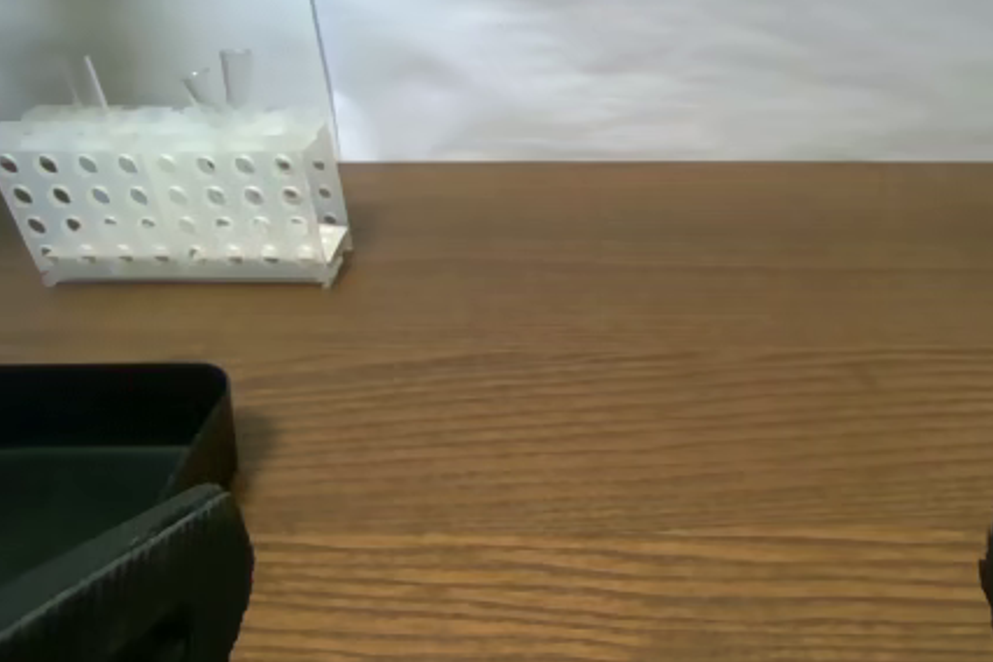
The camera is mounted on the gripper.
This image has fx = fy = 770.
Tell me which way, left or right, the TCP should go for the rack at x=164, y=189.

left

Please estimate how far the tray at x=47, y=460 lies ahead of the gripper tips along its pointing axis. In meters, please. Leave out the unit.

0.188

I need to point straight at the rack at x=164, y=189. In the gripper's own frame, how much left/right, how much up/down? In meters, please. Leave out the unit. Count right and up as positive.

-0.268, -0.079

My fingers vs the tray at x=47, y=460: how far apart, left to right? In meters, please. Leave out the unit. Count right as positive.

-0.259

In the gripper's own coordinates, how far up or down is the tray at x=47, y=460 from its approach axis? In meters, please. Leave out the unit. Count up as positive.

-0.151

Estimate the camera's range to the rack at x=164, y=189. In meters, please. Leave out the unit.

0.441

